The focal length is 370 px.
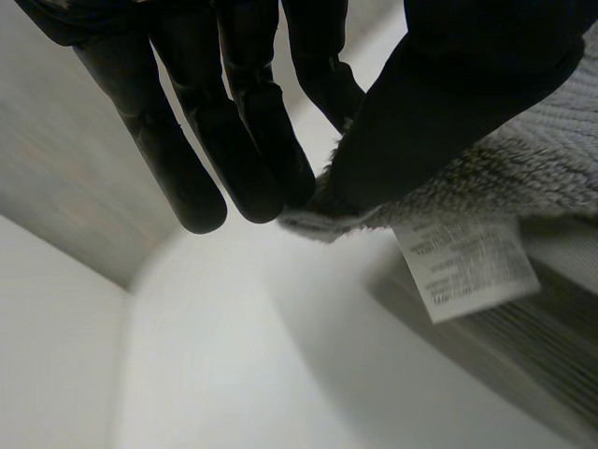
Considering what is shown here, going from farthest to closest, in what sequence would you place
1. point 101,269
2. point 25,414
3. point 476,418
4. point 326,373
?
point 101,269 > point 25,414 > point 326,373 > point 476,418

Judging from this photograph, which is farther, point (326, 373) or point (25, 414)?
point (25, 414)

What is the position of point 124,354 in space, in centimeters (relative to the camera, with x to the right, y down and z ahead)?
(-20.6, 14.9, 42.8)

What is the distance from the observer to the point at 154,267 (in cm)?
54.8

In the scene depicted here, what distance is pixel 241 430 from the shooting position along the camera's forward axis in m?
0.23

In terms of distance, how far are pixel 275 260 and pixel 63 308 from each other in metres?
0.28

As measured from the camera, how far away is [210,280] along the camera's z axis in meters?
0.40

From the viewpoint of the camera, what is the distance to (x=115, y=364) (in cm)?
41.3

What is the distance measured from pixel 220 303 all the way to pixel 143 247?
0.951 ft

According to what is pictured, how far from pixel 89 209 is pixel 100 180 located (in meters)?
0.05

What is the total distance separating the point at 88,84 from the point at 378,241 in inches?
17.54

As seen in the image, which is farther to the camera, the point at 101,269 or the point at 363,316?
the point at 101,269

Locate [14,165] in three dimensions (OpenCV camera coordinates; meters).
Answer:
(-0.379, -0.083, 0.482)

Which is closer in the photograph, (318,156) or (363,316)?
(363,316)

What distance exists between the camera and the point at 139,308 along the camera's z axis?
48.9 cm

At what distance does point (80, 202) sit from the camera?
1.728ft

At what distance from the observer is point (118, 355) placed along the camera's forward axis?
0.43m

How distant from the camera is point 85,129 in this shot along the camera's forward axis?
49.6 centimetres

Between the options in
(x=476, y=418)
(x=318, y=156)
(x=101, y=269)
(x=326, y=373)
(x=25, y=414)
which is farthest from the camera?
(x=101, y=269)

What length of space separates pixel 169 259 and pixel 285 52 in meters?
0.35

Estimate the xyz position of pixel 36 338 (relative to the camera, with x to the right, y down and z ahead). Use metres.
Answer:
(-0.262, 0.110, 0.362)

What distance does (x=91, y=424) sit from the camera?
1.073 feet

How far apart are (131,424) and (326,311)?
8.50 inches
